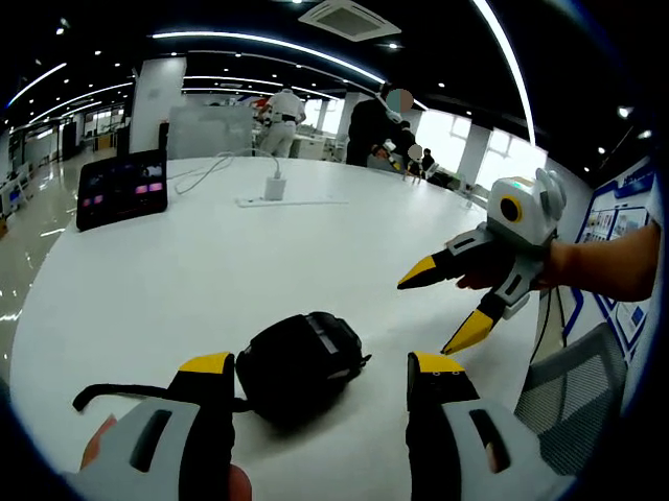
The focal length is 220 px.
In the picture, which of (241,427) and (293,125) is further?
(293,125)

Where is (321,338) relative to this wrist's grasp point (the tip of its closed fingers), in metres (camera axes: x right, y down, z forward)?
(-0.008, -0.010, 0.004)

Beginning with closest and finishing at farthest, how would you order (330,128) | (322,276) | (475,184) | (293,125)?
(322,276) < (293,125) < (475,184) < (330,128)

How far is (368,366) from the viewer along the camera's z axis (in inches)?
7.76

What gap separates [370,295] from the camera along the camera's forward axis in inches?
11.58

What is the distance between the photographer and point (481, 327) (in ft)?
0.428

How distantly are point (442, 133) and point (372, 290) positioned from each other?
602.7cm

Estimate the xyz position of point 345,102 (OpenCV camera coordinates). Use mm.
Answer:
(486, -4322, 5218)

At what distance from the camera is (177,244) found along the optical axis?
28.7 centimetres

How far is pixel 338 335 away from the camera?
0.418 feet

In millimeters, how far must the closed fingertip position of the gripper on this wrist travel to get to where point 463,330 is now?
101

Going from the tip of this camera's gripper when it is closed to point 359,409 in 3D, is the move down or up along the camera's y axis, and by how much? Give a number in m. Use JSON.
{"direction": "down", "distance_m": 0.077}

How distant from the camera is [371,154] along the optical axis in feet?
4.642

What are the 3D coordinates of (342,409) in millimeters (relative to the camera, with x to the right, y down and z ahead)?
(12, 133, 154)

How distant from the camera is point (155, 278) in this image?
0.218m

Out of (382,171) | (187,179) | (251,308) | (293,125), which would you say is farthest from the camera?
(293,125)

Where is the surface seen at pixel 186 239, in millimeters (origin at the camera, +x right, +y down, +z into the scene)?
(-229, -24, 303)

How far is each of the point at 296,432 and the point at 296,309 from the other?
139 mm

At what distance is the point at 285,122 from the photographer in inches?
87.61

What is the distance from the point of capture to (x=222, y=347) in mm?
179

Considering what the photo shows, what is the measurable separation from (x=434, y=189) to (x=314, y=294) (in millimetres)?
1470

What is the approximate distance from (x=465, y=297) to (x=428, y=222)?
1.215 ft

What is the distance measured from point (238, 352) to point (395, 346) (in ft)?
0.548

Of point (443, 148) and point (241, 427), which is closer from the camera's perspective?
point (241, 427)

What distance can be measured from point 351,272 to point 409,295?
0.095m

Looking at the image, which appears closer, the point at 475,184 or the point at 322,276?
the point at 322,276

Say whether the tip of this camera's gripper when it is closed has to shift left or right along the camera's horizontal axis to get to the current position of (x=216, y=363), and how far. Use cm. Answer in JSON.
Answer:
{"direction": "left", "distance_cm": 5.4}
